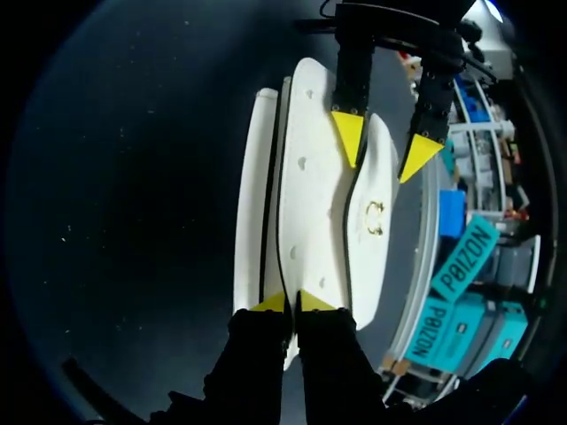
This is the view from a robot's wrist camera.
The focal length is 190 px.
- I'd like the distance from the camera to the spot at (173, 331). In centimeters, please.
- 9.6 cm.
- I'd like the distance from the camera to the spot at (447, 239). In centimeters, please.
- 57.1 cm.
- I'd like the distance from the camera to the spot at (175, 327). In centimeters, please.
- 9.7 cm.
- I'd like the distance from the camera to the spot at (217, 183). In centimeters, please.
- 11.4 cm.
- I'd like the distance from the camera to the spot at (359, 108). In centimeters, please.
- 10.1 cm.
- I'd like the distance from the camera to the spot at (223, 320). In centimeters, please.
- 12.0 cm.
